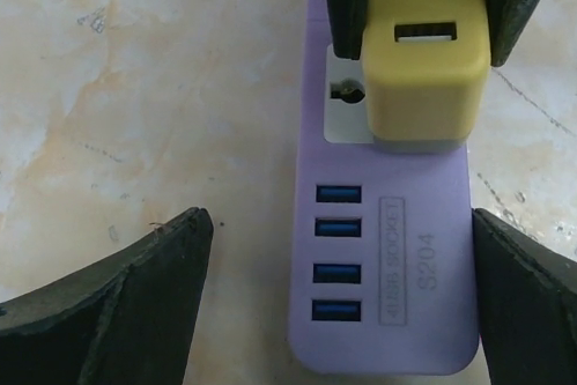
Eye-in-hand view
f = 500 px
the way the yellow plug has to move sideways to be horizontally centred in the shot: left.
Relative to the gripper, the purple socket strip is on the right.
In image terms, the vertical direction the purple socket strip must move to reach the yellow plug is up.
